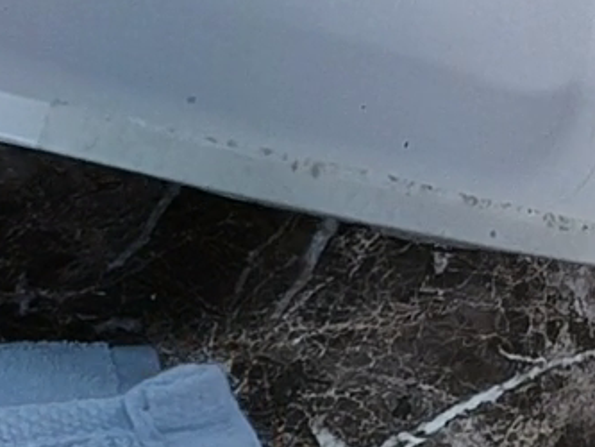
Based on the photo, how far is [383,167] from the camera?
209mm

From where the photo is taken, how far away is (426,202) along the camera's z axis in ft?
0.413

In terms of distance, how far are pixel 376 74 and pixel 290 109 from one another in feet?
0.112

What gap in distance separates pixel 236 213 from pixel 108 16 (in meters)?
0.076

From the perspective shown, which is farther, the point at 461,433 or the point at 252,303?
the point at 461,433

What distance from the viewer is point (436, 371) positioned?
8.73 inches

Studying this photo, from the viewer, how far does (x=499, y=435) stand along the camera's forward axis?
23.2 centimetres

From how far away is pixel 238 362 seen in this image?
198 millimetres

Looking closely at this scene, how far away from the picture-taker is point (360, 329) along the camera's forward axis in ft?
0.693

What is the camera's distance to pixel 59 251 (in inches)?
7.08

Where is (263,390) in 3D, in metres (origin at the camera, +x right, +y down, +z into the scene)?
(-0.011, 0.056, 0.201)

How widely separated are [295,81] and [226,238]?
0.056m

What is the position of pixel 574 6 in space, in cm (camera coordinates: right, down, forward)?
(12.0, -9.1, 23.2)

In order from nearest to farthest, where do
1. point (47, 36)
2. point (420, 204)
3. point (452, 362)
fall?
point (420, 204)
point (47, 36)
point (452, 362)

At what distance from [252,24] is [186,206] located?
0.208 ft

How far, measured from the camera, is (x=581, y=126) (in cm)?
23.0

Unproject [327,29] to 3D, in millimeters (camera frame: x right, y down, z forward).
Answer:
(11, -66, 201)

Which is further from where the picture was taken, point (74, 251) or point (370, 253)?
point (370, 253)

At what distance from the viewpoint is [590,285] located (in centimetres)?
24.5

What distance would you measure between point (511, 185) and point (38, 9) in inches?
6.98

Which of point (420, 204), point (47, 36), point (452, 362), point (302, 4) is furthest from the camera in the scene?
point (452, 362)

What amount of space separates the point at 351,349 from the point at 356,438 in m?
0.034

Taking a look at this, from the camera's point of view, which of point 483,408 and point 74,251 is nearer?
point 74,251
